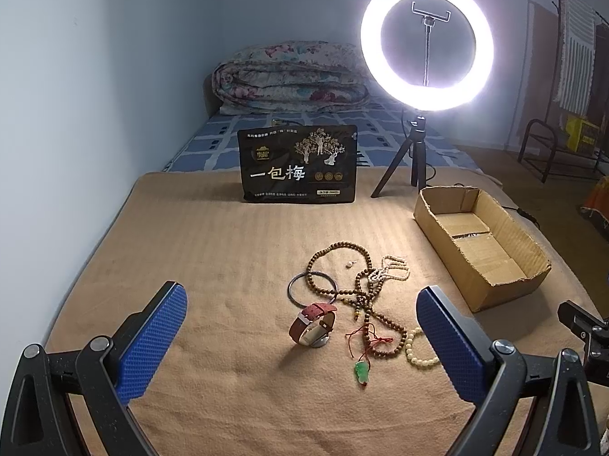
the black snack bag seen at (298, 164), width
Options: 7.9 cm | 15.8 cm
15.8 cm

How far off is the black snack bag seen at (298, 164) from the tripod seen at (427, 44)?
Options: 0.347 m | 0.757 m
0.347 m

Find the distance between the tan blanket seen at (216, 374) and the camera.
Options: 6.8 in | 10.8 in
10.8 in

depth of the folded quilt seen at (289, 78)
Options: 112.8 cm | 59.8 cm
112.8 cm

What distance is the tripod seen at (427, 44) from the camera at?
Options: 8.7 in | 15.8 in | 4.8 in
15.8 in

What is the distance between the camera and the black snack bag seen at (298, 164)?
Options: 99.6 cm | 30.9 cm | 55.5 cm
55.5 cm

